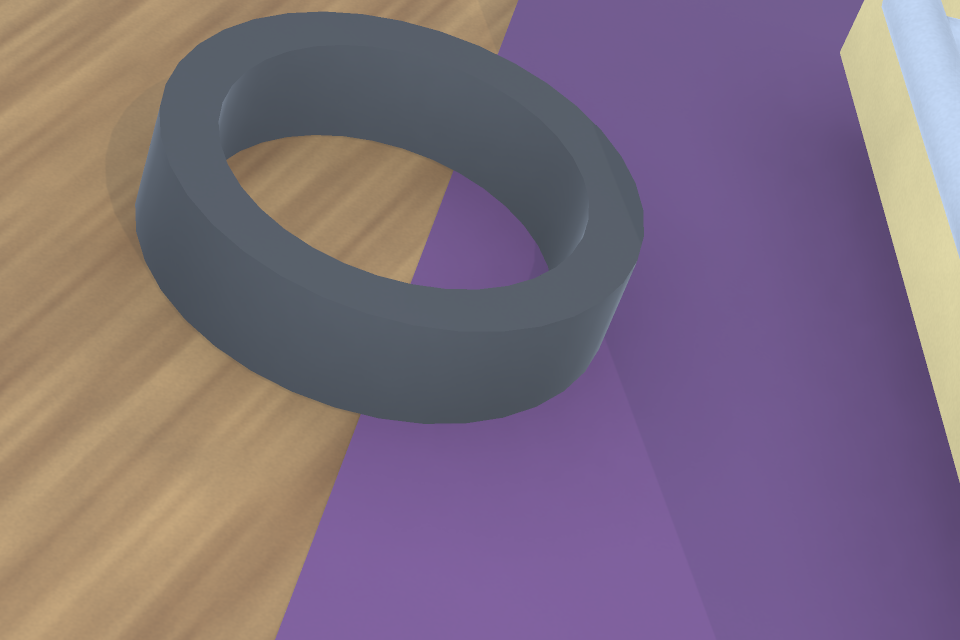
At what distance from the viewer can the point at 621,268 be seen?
18.33 inches

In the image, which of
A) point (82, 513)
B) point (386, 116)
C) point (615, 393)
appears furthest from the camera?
point (386, 116)

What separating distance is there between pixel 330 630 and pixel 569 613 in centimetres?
4.6

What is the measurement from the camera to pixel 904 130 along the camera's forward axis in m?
0.52

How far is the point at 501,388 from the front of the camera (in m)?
0.45

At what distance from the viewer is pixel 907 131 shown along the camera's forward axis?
51.7 centimetres

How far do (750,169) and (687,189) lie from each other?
21mm

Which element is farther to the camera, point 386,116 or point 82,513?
point 386,116

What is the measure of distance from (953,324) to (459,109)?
4.47 inches

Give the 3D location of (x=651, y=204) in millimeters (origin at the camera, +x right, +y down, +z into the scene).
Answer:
(38, -26, 528)

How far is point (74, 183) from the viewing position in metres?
0.48

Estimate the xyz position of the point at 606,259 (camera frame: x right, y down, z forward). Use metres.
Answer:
(0.025, -0.012, 0.466)

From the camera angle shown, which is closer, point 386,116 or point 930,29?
point 930,29

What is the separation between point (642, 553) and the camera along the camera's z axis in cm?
44.2

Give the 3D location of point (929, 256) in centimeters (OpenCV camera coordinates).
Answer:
(9.3, -1.3, 49.3)

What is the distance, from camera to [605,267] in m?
0.46

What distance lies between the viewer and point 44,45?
0.51 m

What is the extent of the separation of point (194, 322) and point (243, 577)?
0.206 feet

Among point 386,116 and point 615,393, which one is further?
point 386,116

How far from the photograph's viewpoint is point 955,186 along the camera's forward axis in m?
0.40

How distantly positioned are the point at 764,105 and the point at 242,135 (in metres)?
0.14

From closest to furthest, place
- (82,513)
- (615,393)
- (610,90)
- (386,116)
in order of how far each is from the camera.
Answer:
(82,513)
(615,393)
(386,116)
(610,90)

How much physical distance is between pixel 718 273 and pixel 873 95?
0.201 ft
